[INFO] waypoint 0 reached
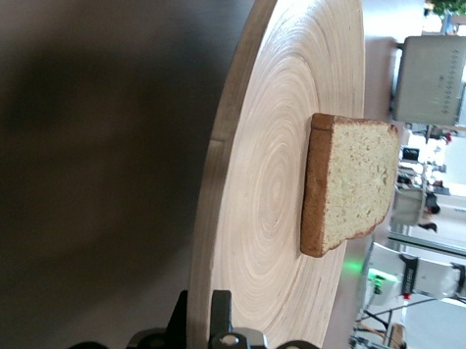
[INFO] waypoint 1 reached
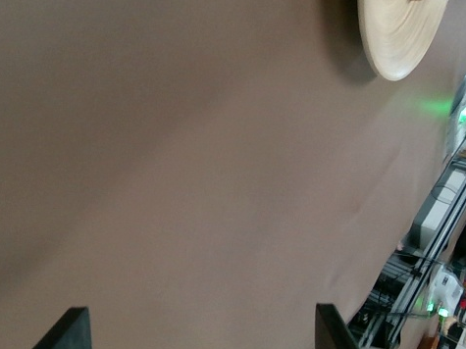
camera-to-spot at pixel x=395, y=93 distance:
65.5 cm
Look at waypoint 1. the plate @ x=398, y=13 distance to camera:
51.1 cm
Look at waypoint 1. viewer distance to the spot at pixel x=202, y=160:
34.1 cm
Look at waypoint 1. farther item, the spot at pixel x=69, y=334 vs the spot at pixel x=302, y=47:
The spot at pixel x=302, y=47
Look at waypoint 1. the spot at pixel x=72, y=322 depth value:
13.6 cm
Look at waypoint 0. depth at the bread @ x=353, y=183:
31.0 cm
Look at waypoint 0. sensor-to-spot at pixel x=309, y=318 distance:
32.1 cm
